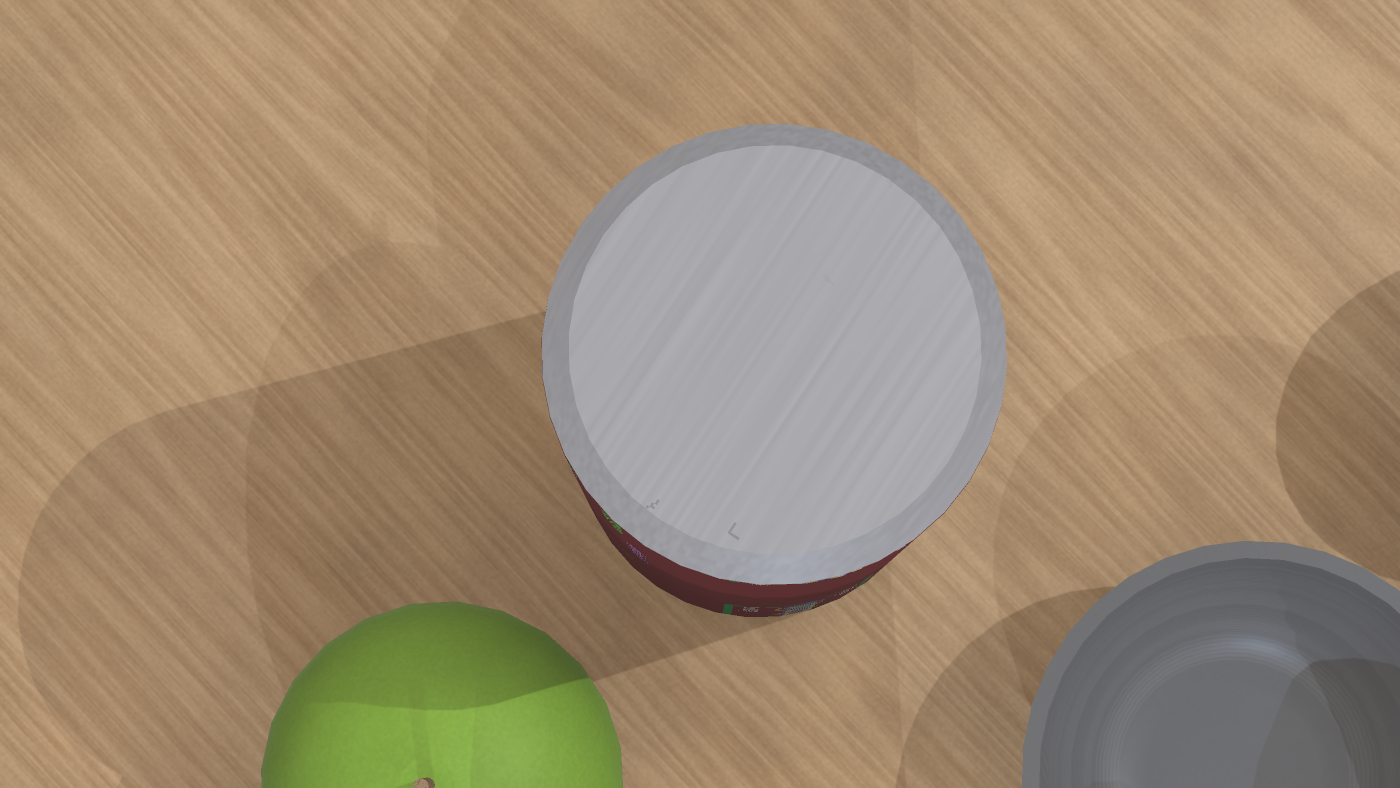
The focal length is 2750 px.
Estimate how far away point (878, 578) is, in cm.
50.4
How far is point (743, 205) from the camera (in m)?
0.388
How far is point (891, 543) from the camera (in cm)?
38.5
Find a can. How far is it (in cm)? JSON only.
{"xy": [772, 365], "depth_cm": 38.6}
